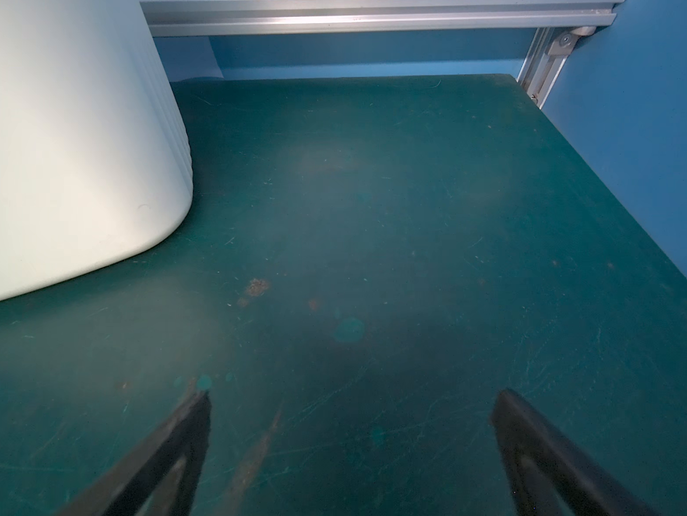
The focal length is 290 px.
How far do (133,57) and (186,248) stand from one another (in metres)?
0.115

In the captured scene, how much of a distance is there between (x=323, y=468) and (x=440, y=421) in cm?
6.4

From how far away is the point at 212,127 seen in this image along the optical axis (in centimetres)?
30.7

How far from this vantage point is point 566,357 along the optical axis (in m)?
0.176

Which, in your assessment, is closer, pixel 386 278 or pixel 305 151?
pixel 386 278

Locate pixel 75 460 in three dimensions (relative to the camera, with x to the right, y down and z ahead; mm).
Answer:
(-130, 92, 149)

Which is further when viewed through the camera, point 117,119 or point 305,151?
point 305,151

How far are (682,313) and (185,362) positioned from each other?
0.314 meters

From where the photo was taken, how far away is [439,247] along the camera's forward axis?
0.727ft

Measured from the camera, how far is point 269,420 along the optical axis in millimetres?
159

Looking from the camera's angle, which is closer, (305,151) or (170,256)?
(170,256)

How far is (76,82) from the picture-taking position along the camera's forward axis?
5.17 inches

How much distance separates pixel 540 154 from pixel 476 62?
0.164 metres

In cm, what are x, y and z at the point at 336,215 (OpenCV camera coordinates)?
(-0.6, -3.3, 24.0)

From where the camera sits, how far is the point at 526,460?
0.082 metres

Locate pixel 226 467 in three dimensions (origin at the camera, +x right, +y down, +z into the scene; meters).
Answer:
(-0.057, 0.094, 0.148)

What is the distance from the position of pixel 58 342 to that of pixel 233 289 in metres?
0.103

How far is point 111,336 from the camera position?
0.183 metres

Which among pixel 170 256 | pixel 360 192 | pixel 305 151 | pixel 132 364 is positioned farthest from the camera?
pixel 305 151

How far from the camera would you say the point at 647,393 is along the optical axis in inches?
6.51

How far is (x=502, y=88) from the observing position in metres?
0.353

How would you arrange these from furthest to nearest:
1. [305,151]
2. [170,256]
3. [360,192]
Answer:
[305,151] > [360,192] > [170,256]

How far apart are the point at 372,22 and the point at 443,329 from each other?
11.38 inches
